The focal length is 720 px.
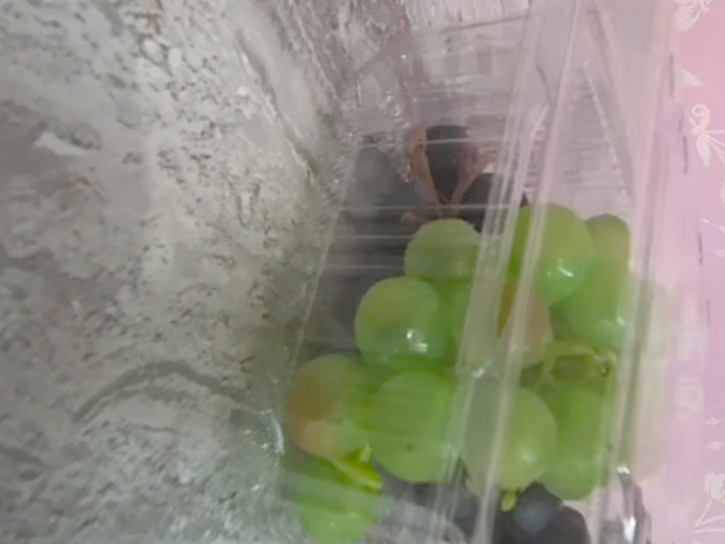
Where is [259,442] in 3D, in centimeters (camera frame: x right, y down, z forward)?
(-2.0, 3.3, 15.5)

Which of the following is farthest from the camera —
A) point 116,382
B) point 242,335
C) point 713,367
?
point 713,367

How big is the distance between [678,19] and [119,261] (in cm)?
61.5

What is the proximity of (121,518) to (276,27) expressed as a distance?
91mm

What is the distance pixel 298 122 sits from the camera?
0.521 ft

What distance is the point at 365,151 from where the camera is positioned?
183 mm

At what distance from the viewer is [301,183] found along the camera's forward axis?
16.2 centimetres

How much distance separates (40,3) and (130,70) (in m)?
0.017

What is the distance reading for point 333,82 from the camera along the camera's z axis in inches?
6.65

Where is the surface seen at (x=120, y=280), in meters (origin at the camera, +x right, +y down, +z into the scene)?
(-0.038, 0.001, 0.122)

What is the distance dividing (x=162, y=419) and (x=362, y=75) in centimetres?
9.1

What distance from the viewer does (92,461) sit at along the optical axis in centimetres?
12.0

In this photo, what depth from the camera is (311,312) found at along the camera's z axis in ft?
0.542

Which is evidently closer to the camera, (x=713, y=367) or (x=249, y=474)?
(x=249, y=474)

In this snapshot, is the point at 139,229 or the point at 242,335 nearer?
the point at 139,229

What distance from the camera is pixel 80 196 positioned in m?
0.114

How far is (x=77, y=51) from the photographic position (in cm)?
11.1

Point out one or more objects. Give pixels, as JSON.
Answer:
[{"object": "dark grapes", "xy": [541, 529]}, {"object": "container", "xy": [608, 85]}]
